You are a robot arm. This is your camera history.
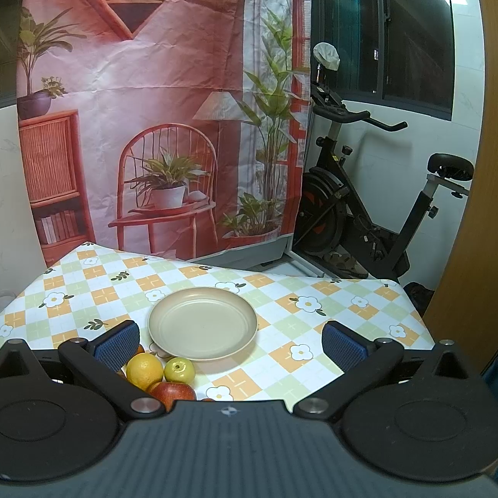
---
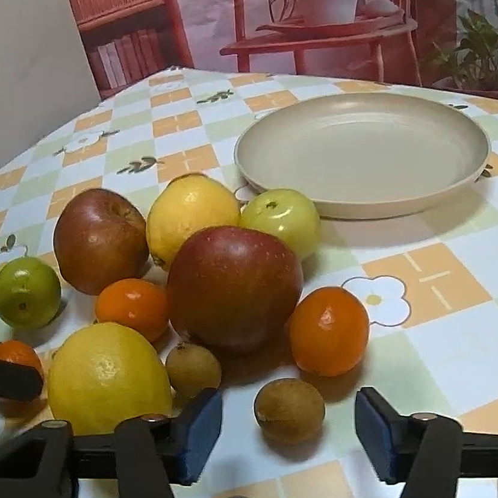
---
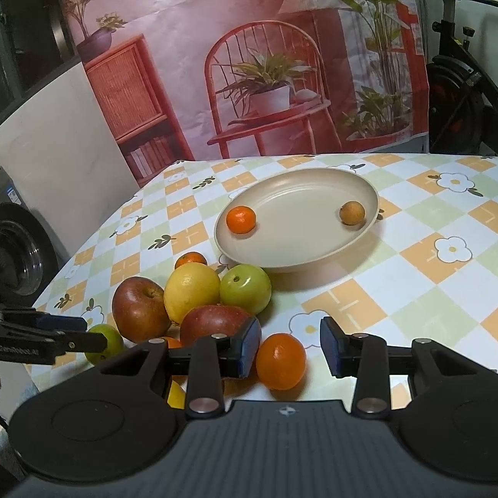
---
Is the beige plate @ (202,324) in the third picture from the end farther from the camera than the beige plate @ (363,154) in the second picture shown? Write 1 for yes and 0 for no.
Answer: 1
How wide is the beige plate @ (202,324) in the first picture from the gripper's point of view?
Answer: 198 mm.
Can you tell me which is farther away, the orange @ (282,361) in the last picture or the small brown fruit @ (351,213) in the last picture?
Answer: The small brown fruit.
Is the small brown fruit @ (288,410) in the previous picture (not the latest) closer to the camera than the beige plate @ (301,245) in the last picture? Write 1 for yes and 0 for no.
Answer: 1
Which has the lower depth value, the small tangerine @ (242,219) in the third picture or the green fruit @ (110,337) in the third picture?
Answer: The green fruit.
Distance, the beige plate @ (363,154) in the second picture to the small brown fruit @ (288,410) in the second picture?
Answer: 243 mm.
